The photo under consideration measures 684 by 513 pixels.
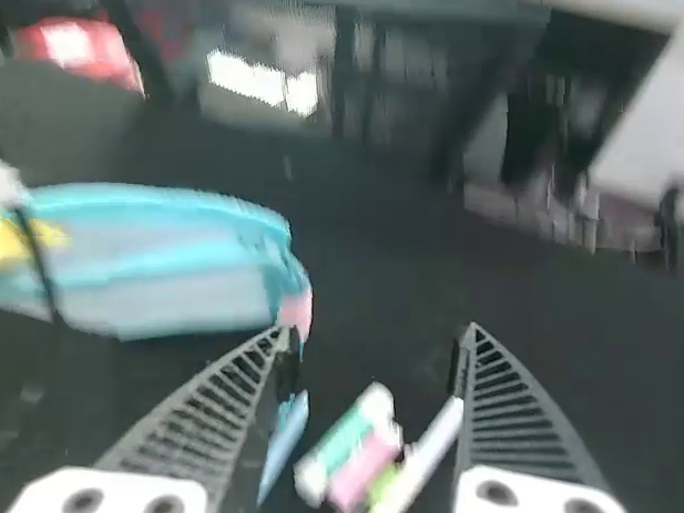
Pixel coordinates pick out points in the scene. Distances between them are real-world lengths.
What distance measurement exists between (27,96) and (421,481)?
57.0cm

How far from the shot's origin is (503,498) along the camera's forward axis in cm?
7.7

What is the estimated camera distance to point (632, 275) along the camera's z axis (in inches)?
17.78

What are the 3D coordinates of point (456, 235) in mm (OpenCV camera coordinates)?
(106, -20, 468)

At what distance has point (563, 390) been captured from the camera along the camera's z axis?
37.1 cm

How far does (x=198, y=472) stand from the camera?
81 mm

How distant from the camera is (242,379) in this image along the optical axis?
10.5 centimetres

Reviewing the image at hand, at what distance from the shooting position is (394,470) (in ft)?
1.07

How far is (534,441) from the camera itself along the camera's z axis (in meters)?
0.09

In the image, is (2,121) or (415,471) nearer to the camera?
(415,471)

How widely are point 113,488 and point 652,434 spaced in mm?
385

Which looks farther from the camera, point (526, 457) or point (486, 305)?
point (486, 305)

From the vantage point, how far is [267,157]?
52.2 cm

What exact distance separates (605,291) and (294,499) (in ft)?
1.01

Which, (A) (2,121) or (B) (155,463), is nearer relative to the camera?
(B) (155,463)

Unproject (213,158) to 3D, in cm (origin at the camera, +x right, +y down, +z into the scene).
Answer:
(-13.3, -10.1, 51.4)

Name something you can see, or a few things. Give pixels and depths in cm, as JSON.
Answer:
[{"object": "glue stick", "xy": [345, 459], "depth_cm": 32.7}]

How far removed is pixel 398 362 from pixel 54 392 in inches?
9.50
